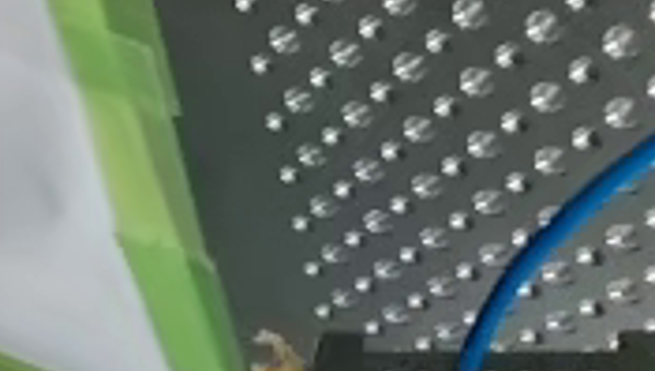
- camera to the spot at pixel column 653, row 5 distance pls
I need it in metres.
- 0.247m
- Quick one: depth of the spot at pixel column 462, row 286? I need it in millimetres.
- 342mm
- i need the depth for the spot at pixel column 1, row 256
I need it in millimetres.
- 503mm
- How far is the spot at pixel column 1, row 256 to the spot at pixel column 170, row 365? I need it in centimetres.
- 8.8cm
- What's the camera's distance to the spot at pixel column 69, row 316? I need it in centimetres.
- 50.2cm
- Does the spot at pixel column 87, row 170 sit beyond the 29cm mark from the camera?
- Yes
